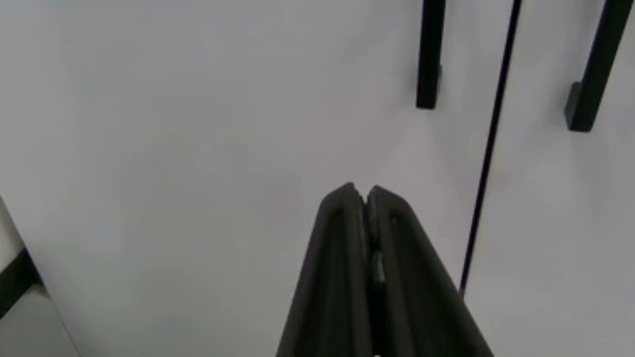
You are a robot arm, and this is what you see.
Which of the two, the spot at pixel [591, 151] or the spot at pixel [114, 349], is further from the camera? the spot at pixel [114, 349]
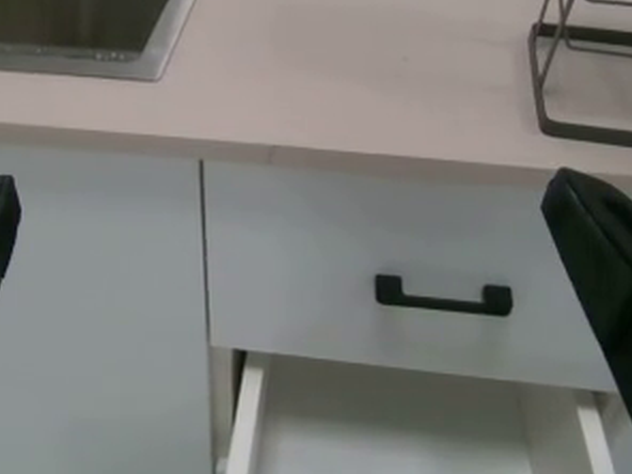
Which of the two, the spot at pixel [259, 287] or the spot at pixel [594, 156], is further from the camera? the spot at pixel [259, 287]
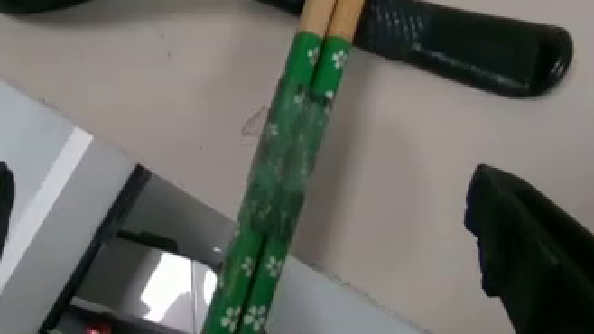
Which of the two, the spot at pixel [100, 304] or the spot at pixel [454, 2], is further from the camera? the spot at pixel [100, 304]
